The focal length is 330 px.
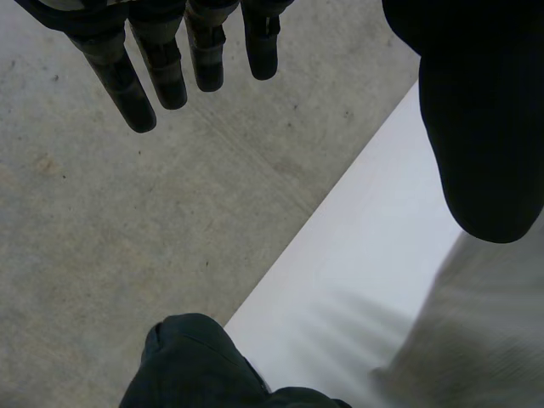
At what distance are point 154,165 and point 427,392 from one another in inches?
20.22

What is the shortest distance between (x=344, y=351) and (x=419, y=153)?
31.5cm

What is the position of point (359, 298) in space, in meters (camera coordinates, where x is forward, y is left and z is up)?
(0.364, -0.094, -0.100)

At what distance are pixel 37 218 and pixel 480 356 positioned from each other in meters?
0.60

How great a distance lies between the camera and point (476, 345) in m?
0.23

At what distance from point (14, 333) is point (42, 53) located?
17.54 inches

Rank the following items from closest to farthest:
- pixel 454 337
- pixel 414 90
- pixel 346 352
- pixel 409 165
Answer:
1. pixel 454 337
2. pixel 346 352
3. pixel 409 165
4. pixel 414 90

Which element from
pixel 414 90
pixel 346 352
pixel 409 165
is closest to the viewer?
pixel 346 352

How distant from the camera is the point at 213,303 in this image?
612 millimetres

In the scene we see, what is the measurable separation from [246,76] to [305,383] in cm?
53.2

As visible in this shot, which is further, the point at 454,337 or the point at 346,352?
the point at 346,352

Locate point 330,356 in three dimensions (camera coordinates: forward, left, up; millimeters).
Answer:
(334, -58, -151)

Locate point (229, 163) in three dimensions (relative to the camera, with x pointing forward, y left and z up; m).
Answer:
(0.625, 0.082, 0.081)

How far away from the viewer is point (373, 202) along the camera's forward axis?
49.8 centimetres

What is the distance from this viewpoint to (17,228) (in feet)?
1.69

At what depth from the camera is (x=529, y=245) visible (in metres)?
0.25

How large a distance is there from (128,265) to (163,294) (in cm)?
7.8

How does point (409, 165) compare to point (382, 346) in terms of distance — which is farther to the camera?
point (409, 165)

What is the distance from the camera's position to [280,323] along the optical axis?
0.46 meters

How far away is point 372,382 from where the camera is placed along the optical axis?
0.28 m

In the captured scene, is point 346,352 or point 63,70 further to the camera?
point 63,70

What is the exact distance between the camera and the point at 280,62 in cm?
66.1

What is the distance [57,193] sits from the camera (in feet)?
1.75
